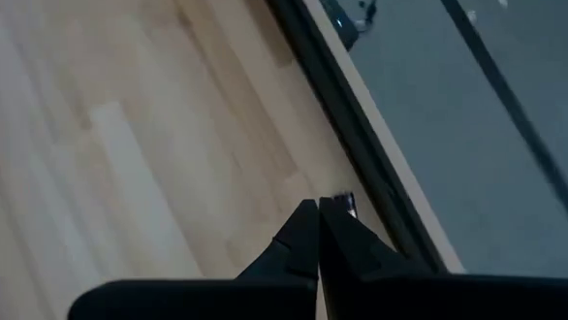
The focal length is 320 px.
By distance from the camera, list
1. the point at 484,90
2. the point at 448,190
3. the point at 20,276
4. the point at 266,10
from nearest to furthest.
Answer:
the point at 20,276
the point at 266,10
the point at 448,190
the point at 484,90

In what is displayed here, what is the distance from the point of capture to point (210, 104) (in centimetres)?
23.5

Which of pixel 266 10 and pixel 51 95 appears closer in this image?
pixel 51 95

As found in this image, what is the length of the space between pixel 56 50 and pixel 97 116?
58 mm

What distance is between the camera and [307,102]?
0.25 meters

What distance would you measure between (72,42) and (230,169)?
149 millimetres

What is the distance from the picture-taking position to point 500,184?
1102 mm

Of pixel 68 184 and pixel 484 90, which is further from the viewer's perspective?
pixel 484 90

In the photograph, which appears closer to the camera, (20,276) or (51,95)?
(20,276)

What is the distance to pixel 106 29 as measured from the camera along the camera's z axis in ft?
0.76

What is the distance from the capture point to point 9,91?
0.701ft

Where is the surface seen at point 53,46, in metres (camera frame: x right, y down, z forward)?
(-0.167, -0.083, 0.224)

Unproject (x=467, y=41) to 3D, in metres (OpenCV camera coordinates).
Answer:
(0.692, -0.448, 1.193)

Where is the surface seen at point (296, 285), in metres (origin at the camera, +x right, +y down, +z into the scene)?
(0.001, 0.014, 0.036)

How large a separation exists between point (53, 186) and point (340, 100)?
20.7cm

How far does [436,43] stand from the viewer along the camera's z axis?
3.818ft

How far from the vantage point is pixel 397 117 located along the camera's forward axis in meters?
1.08

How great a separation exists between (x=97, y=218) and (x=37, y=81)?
0.11 metres

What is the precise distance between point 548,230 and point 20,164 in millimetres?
1433

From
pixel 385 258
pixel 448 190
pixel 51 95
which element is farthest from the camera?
pixel 448 190

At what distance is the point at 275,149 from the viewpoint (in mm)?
236

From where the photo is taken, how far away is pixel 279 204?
9.05 inches

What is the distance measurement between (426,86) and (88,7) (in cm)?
111.0
